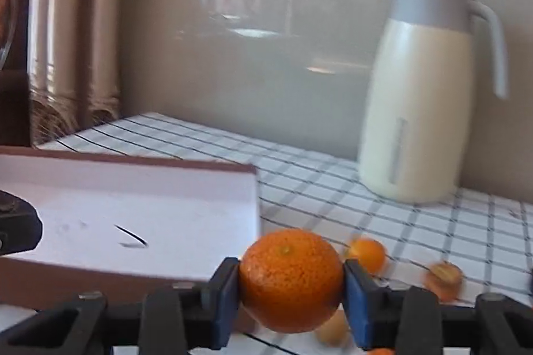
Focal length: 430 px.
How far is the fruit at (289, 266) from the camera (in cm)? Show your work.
True span ≈ 3.2 cm
Edge pixels: (288, 229), (293, 332)
Span in pixels = sqrt((293 - 288)^2 + (332 - 229)^2) = 103 px
Depth = focal length * true span / span in pixels = 430 * 3.2 / 103 = 13.4 cm
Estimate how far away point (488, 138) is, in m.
0.583
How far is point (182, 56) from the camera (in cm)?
77.4
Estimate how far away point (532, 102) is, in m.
0.542
